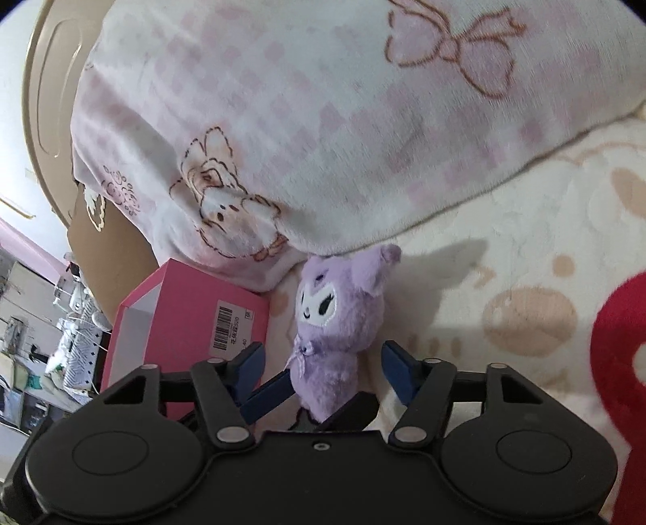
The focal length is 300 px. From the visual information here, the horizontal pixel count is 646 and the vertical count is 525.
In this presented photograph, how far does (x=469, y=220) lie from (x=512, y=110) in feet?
0.233

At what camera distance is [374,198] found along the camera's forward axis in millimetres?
187

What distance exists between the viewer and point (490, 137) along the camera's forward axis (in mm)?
130

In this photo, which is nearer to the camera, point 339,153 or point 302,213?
point 339,153

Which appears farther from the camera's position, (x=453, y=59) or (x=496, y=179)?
(x=496, y=179)

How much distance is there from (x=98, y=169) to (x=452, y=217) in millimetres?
387

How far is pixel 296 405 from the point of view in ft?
0.702

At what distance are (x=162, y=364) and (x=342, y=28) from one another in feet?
0.827

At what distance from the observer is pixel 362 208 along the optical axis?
0.640ft

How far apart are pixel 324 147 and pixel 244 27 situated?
10.2 cm

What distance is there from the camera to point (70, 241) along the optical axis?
0.695 m

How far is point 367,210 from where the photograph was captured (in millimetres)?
195

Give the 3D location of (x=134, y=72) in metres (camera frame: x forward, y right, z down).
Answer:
(0.188, -0.172, -0.192)

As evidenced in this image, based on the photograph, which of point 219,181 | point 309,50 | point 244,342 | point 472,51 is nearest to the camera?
point 472,51

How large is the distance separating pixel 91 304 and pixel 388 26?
161.8cm

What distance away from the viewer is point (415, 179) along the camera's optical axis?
167mm

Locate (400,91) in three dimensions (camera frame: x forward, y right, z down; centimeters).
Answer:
(12.9, 4.1, -9.7)

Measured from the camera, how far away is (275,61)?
14.9 centimetres

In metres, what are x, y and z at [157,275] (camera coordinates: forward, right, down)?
(0.262, -0.158, -0.005)

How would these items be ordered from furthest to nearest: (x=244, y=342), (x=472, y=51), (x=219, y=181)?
(x=244, y=342) → (x=219, y=181) → (x=472, y=51)

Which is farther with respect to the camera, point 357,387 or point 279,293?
point 279,293

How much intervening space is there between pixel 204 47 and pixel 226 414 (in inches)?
9.00

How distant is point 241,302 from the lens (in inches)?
10.46
